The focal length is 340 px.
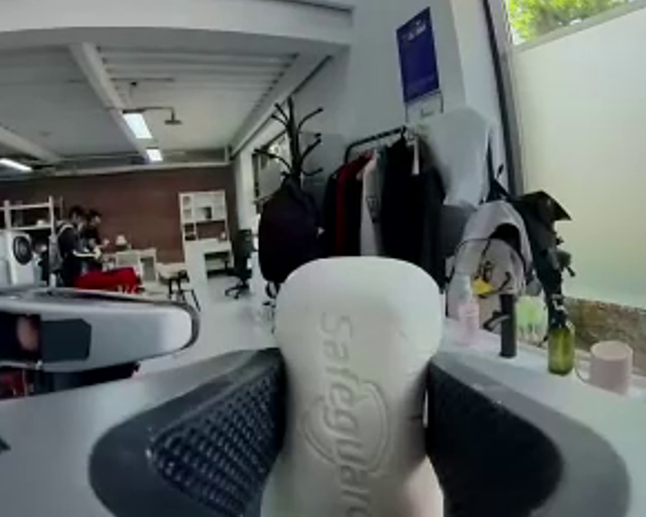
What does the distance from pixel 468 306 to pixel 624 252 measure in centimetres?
85.1

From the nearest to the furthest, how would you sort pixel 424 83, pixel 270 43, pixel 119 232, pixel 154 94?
pixel 424 83 < pixel 270 43 < pixel 154 94 < pixel 119 232

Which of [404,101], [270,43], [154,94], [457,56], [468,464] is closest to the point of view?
[468,464]

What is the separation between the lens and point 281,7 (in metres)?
1.842

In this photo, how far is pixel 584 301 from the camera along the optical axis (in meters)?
1.284

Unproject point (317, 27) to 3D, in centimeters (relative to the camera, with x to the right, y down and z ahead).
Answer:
(-7.2, -156.1, 195.9)

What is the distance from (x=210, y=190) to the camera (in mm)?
5414

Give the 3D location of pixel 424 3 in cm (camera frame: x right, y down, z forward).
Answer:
(49.6, -128.3, 134.0)

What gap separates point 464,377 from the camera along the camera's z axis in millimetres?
82

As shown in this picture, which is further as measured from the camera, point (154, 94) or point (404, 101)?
point (154, 94)

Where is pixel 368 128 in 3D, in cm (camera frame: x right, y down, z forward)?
(28.7, -83.7, 203.3)

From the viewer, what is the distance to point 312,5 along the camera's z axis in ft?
6.285

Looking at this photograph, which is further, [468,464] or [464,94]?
[464,94]

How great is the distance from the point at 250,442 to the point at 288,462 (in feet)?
0.071

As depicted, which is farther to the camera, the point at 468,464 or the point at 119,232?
the point at 119,232

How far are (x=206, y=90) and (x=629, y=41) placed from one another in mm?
3640

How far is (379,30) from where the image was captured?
171.6cm

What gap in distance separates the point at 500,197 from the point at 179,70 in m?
3.011

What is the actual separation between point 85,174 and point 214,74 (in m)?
3.277

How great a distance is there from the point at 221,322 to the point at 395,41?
348.3cm

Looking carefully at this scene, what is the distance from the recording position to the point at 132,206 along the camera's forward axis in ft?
16.559

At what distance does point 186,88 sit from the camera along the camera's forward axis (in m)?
3.146

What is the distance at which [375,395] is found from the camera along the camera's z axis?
0.301 feet
